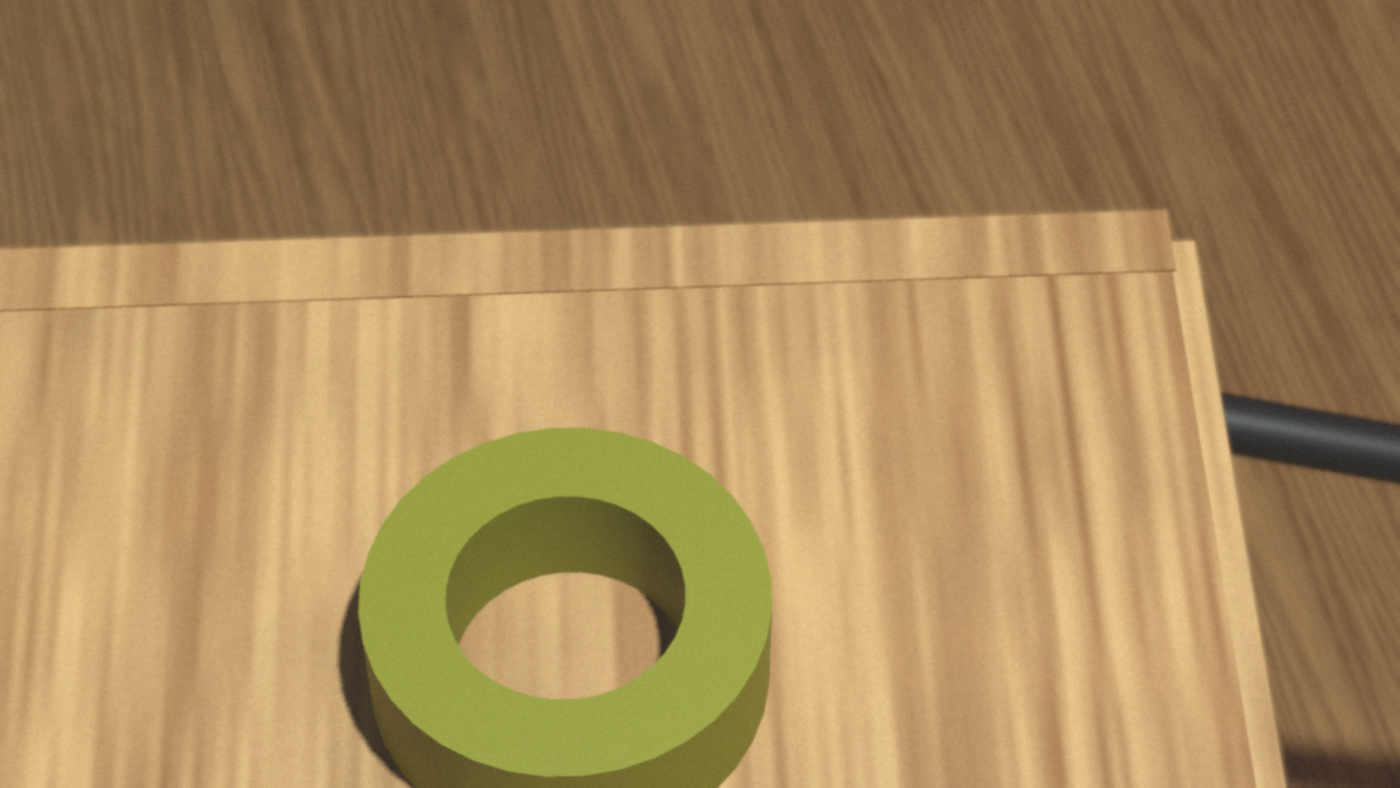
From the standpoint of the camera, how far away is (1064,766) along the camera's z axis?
1.473ft

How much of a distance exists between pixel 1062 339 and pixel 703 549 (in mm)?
75

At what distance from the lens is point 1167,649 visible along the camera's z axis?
0.46 m

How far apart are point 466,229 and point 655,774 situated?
1.893 ft

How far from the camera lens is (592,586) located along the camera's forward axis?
466 millimetres

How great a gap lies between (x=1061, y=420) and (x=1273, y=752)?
0.199 ft

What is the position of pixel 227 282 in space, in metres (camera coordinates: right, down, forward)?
(-0.071, -0.017, 0.497)

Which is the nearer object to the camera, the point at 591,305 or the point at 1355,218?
the point at 591,305

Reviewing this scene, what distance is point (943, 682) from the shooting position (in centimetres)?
45.7

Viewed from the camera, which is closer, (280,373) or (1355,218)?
(280,373)

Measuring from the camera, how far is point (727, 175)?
3.309 feet

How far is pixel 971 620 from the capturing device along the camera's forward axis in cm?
46.3

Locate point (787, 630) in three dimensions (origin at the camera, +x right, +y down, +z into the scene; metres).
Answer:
(0.012, 0.033, 0.462)

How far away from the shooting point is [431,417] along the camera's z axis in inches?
19.01

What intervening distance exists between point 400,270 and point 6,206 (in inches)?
20.89

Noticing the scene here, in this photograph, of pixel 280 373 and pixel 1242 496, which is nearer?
pixel 280 373

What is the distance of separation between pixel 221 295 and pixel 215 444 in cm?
2.7

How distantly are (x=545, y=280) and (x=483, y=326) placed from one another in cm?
1.2

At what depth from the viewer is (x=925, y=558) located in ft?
1.54

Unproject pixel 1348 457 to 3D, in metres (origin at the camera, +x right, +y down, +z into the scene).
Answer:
(0.126, 0.012, 0.645)

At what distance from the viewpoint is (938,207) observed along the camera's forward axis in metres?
1.00
